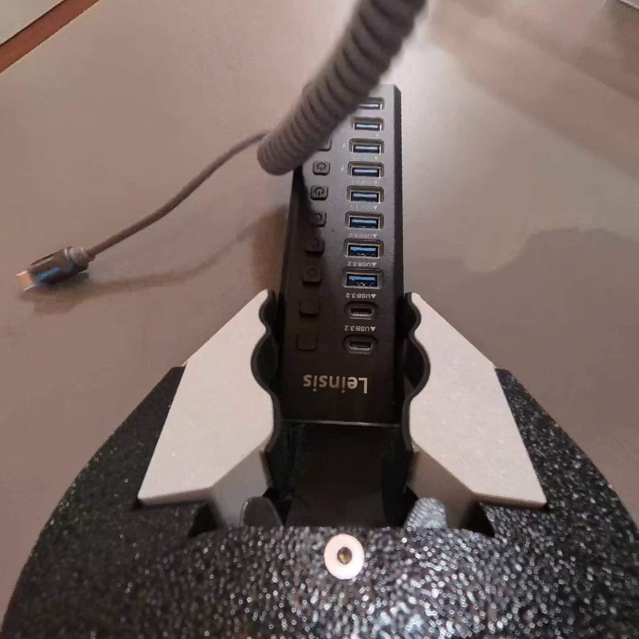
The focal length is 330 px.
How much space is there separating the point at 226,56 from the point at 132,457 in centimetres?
24.1

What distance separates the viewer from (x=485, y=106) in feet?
0.629

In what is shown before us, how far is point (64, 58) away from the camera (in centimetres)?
22.0

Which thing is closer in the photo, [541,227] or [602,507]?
[602,507]

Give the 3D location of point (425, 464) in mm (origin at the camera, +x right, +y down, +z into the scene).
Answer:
(22, 31, 67)

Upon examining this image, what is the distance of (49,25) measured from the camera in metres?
0.231

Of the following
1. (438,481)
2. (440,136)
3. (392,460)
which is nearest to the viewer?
(438,481)

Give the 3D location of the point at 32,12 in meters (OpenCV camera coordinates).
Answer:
(-0.187, -0.201, 0.236)

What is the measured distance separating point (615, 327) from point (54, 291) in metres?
0.262

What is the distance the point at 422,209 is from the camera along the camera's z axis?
170 millimetres

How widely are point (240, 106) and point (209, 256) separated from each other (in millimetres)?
99

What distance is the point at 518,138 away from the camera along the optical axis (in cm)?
18.2

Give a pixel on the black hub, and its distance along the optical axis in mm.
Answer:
(339, 275), 132 mm

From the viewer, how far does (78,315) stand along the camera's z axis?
0.159 m

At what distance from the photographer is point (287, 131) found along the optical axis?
0.119 m

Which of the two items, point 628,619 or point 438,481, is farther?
point 438,481

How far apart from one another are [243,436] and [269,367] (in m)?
0.037

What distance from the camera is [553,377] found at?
0.137 meters
